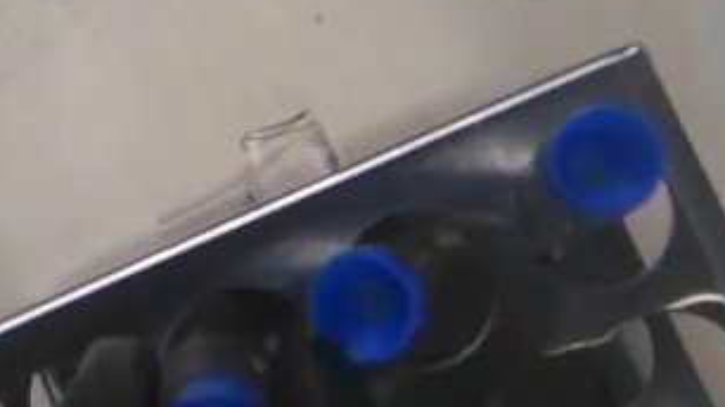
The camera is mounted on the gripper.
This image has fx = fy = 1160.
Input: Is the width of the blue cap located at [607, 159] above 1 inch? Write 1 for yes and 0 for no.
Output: 0
